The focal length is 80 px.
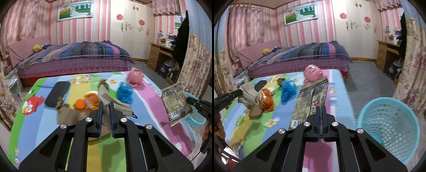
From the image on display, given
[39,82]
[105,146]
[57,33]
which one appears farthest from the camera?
[57,33]

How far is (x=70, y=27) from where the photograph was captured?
221.3 cm

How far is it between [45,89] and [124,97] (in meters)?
0.372

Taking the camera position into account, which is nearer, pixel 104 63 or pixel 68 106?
pixel 68 106

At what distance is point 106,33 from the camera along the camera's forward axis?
255.9 centimetres

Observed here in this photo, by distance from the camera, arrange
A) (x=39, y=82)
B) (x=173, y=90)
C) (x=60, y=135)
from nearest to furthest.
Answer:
(x=60, y=135) → (x=173, y=90) → (x=39, y=82)

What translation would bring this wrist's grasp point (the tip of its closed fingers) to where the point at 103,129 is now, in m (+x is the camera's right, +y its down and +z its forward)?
(-0.008, 0.089, 0.068)

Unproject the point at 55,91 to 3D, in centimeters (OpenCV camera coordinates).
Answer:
(-21.7, 3.0, 30.8)

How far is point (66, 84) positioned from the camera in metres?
0.353

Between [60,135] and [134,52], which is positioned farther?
[134,52]

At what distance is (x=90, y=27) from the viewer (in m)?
2.355

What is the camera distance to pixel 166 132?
0.173m

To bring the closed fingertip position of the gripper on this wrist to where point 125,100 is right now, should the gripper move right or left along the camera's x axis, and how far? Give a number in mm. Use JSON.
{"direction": "right", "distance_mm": 67}

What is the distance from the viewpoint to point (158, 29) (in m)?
1.881

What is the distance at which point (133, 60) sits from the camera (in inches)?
101.50

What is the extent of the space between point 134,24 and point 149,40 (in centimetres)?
75.3

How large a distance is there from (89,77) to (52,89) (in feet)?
0.656

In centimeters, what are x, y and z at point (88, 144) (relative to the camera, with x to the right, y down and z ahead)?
(-4.4, 15.3, 16.3)

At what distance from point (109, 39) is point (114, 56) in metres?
1.648

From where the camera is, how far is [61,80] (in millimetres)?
397

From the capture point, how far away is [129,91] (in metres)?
0.295

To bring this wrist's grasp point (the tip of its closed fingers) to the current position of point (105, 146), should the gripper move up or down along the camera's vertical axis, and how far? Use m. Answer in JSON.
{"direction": "down", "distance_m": 0.121}

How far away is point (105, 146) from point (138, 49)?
2813 millimetres

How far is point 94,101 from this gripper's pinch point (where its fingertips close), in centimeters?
13.6

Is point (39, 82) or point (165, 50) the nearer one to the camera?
point (39, 82)

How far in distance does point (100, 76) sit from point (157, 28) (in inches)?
117.79

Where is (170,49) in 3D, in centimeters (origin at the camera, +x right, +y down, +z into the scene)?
(133.7, -71.9, 118.7)
